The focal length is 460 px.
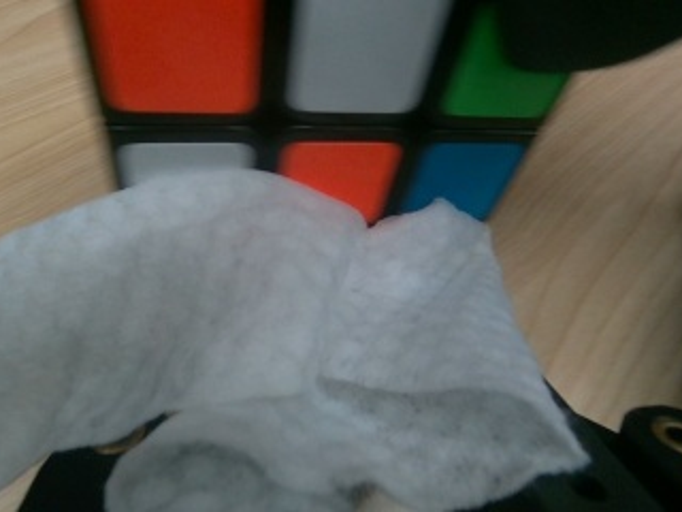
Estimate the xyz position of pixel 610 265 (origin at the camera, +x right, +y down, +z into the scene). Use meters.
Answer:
(0.090, 0.003, 0.162)

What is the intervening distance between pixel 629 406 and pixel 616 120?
12.8cm

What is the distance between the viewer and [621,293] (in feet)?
0.515

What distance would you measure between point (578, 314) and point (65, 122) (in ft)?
0.616

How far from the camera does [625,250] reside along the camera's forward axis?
6.59 inches

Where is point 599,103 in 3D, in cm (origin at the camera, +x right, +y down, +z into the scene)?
(11.3, -6.7, 21.1)

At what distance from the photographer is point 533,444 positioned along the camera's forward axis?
61 millimetres

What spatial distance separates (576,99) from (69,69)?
0.706 feet

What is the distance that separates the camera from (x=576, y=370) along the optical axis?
140 mm

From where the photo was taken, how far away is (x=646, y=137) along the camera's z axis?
203 mm

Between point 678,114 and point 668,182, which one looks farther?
point 678,114

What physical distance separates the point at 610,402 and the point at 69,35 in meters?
0.241

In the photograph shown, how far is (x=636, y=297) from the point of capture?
157 millimetres

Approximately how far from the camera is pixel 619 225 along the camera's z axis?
17.3 centimetres

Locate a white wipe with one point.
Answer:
(250, 353)

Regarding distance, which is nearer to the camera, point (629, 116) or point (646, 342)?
point (646, 342)

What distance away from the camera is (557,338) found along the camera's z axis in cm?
14.4

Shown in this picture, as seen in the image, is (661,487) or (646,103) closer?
(661,487)
